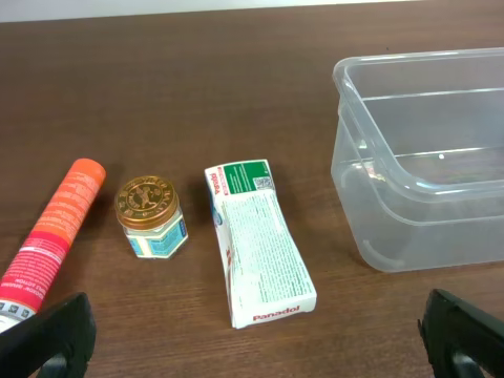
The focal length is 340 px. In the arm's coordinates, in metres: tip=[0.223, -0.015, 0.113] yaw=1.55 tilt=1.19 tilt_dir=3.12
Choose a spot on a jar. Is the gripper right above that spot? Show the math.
Jar: at (149, 214)
Where the gripper would land: below the image
Gap right in the image ≈ -0.070 m
Gap up in the image ≈ 0.094 m
Image right, in the arm's axes = (cos(yaw), sin(yaw)) = (cos(1.55), sin(1.55)) = (0.021, 1.000)
Image up, in the arm's axes = (-sin(yaw), cos(yaw)) = (-1.000, 0.021)
Move = gap right × image right + gap up × image up = -0.070 × (0.021, 1.000) + 0.094 × (-1.000, 0.021) = (-0.095, -0.068) m
New position = tip + move = (0.223, -0.015) + (-0.095, -0.068) = (0.128, -0.083) m
Length of the move = √((-0.095)² + (-0.068)²) = 0.117 m
Lined up (within 0.02 m)? 0.117 ≥ 0.02, so no
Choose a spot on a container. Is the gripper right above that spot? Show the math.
Container: at (464, 174)
Where the gripper would land: below the image
Gap right in the image ≈ 0.184 m
Gap up in the image ≈ 0.177 m
Image right, in the arm's axes = (cos(yaw), sin(yaw)) = (cos(1.55), sin(1.55)) = (0.021, 1.000)
Image up, in the arm's axes = (-sin(yaw), cos(yaw)) = (-1.000, 0.021)
Move = gap right × image right + gap up × image up = 0.184 × (0.021, 1.000) + 0.177 × (-1.000, 0.021) = (-0.173, 0.188) m
New position = tip + move = (0.223, -0.015) + (-0.173, 0.188) = (0.050, 0.173) m
Length of the move = √((-0.173)² + 0.188²) = 0.255 m
Lined up (within 0.02 m)? 0.255 ≥ 0.02, so no
